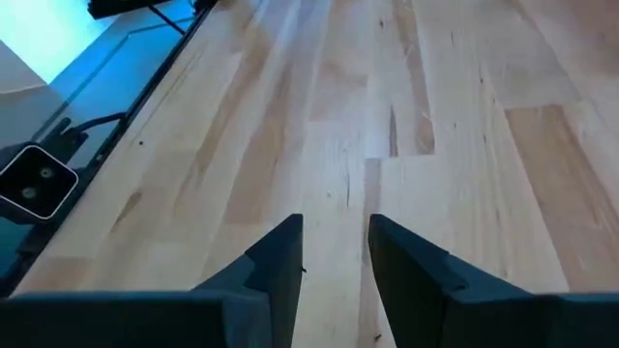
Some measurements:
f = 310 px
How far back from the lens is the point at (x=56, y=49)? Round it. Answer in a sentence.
The point at (x=56, y=49) is at a depth of 230 centimeters.
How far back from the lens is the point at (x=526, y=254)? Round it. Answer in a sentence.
The point at (x=526, y=254) is at a depth of 14 centimeters.
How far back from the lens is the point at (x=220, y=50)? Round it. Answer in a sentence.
The point at (x=220, y=50) is at a depth of 35 centimeters.
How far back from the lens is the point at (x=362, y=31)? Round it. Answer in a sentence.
The point at (x=362, y=31) is at a depth of 30 centimeters.
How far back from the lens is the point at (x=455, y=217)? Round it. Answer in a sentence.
The point at (x=455, y=217) is at a depth of 16 centimeters.
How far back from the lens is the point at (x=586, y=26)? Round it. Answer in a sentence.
The point at (x=586, y=26) is at a depth of 22 centimeters.
